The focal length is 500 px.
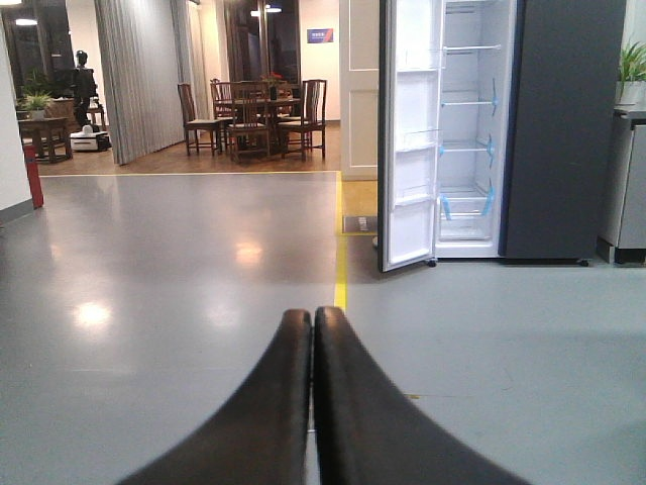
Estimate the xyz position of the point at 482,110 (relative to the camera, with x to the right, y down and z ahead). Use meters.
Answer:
(0.981, -0.618, 2.884)

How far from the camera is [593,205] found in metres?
2.597

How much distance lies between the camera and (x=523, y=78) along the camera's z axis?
8.017 ft

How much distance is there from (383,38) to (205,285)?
4.804ft

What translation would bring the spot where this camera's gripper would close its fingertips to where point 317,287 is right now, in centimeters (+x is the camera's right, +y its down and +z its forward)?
(2.7, 31.0, 234.4)

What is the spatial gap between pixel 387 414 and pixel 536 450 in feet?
5.064

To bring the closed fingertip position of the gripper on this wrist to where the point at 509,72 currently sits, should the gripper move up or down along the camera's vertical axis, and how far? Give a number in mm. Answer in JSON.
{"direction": "up", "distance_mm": 752}

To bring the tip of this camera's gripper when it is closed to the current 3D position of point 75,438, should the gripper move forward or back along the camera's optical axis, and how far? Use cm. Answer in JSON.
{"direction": "forward", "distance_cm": 135.7}

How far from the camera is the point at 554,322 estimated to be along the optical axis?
2.040 meters

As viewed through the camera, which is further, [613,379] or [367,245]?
[367,245]

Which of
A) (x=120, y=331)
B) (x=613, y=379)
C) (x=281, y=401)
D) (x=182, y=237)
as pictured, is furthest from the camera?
(x=182, y=237)

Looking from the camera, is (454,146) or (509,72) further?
(454,146)

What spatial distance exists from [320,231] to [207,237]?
0.762m

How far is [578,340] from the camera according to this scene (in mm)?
1907

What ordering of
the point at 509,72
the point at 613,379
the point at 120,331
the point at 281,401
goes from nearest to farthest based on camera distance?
the point at 281,401
the point at 613,379
the point at 120,331
the point at 509,72

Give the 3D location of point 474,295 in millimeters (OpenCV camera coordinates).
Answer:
(753, 356, 2319)

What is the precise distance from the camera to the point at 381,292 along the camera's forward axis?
7.824ft

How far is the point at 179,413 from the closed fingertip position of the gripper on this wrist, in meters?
1.605

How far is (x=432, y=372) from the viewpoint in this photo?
172.9cm

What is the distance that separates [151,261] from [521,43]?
2.295m

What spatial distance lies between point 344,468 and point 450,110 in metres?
3.142

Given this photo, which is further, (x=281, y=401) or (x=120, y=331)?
(x=120, y=331)

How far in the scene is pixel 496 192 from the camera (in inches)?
105.92

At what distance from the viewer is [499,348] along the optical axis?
186.9 cm

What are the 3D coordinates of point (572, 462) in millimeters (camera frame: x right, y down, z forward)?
(683, 639, 1316)

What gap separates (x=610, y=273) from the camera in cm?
251.0

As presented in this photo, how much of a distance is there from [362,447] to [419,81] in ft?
8.109
